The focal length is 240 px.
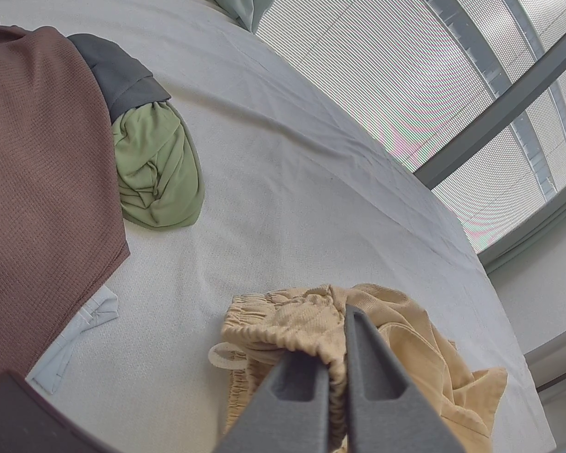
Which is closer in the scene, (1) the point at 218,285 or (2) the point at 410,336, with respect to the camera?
(2) the point at 410,336

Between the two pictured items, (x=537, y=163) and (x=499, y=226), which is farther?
(x=499, y=226)

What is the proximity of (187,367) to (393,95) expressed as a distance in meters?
1.297

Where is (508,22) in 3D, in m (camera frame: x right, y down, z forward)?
(1.132, -1.028, 0.585)

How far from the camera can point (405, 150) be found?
4.026 feet

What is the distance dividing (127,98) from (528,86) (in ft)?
5.574

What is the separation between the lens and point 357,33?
82.3 centimetres

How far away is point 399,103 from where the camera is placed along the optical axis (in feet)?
3.391

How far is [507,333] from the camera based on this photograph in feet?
2.111

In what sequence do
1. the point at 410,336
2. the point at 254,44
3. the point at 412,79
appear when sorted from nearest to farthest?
the point at 410,336
the point at 254,44
the point at 412,79

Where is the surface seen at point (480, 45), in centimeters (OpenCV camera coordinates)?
(98.2, -90.6, 72.1)

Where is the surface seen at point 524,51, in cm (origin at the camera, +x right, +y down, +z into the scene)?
(131.2, -93.5, 65.7)

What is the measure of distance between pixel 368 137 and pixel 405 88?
36.7 cm

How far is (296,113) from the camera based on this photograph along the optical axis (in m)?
0.575

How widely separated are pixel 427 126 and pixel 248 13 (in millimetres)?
1089

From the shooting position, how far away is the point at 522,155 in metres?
0.994

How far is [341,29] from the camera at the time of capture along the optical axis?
823 millimetres

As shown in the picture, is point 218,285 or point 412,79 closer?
point 218,285

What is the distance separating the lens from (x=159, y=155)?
214 mm

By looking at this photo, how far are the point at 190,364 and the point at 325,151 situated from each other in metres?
0.503

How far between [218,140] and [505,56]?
1543mm

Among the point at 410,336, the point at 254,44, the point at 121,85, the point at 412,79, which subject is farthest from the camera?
the point at 412,79

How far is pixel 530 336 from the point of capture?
107.2cm
